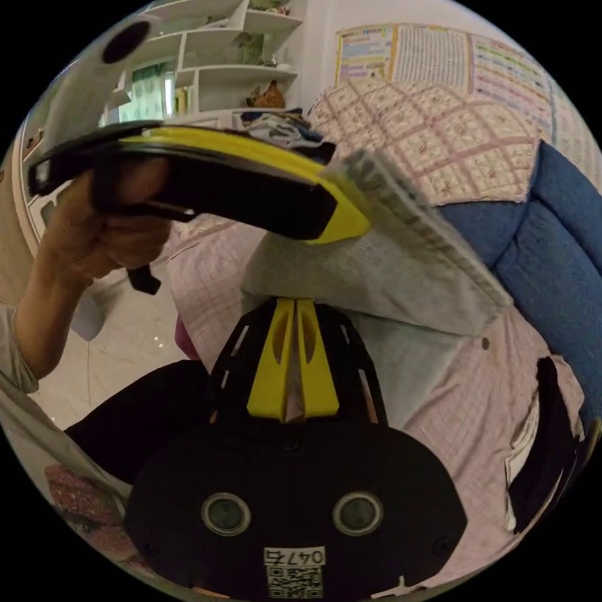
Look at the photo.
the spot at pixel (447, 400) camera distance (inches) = 9.1
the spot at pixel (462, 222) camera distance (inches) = 18.4
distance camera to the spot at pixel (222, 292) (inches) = 15.1
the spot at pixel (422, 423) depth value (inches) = 8.4
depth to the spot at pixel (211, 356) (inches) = 11.4
